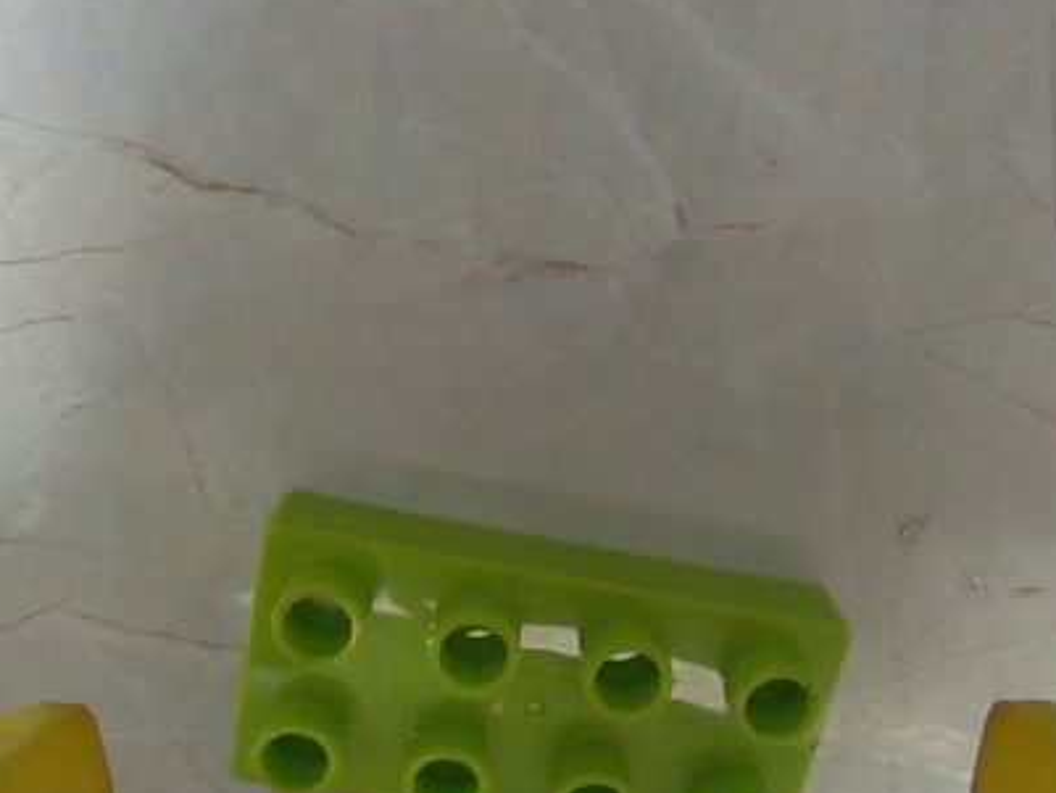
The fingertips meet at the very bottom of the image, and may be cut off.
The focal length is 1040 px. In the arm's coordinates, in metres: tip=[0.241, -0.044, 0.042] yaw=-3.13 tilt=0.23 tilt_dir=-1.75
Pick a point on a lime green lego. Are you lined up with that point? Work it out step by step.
Lime green lego: at (448, 670)
Where the gripper would land: (530, 669)
Offset right in the image ~ -0.009 m
Offset up in the image ~ 0.002 m
Image right, in the arm's axes = (cos(yaw), sin(yaw)) = (cos(-3.13), sin(-3.13)) = (-1.000, -0.012)
Image up, in the arm's axes = (-sin(yaw), cos(yaw)) = (0.012, -1.000)
Move = offset right * image right + offset up * image up = -0.009 * (-1.000, -0.012) + 0.002 * (0.012, -1.000) = (0.009, -0.002) m
Goal = tip + move = (0.241, -0.044) + (0.009, -0.002) = (0.250, -0.046) m
Distance to move = sqrt(0.009**2 + (-0.002)**2) = 0.009 m
Lined up (within 0.02 m)? 0.009 < 0.02, so yes
